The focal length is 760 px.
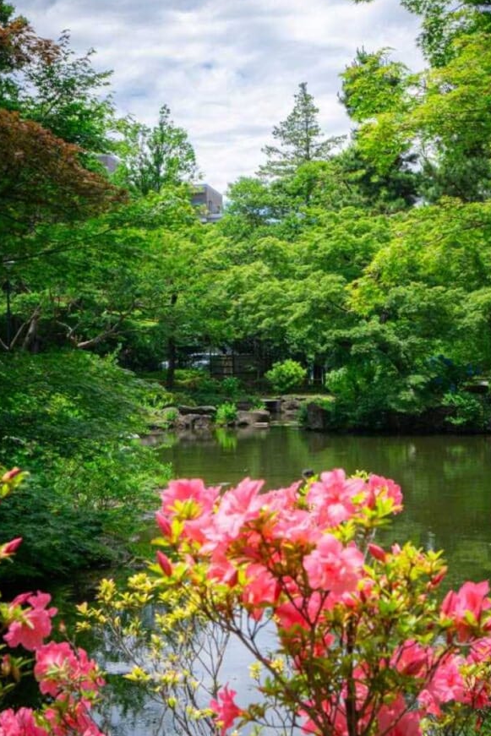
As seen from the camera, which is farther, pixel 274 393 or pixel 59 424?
pixel 274 393

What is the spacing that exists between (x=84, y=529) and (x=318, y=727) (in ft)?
15.5

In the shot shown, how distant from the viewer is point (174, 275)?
63.6 ft

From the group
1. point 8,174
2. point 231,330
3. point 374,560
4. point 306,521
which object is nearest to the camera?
point 306,521

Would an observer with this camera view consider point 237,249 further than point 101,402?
Yes

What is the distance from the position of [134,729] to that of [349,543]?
9.04 feet

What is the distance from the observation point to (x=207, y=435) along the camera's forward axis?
59.0ft

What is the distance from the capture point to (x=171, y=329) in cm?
2040

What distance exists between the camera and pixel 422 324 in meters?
17.7

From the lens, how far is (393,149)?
7125mm

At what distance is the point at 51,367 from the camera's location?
216 inches

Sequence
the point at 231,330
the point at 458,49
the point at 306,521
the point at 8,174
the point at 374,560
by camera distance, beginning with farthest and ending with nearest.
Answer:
1. the point at 231,330
2. the point at 458,49
3. the point at 8,174
4. the point at 374,560
5. the point at 306,521

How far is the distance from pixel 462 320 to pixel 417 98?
10.1m

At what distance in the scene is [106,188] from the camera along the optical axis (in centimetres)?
526

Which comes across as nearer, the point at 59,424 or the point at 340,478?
the point at 340,478

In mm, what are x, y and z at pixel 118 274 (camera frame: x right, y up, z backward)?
(-1754, 1299, -10506)

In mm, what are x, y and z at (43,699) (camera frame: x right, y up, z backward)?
(-1081, -1773, -4103)

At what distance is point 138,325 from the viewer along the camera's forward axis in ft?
60.5

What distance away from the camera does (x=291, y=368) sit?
23.8 m

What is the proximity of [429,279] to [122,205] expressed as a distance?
13.7m

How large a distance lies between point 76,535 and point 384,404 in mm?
12517

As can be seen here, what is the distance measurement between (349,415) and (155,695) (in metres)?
14.2

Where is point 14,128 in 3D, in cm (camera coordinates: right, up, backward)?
(-144, 149, -472)
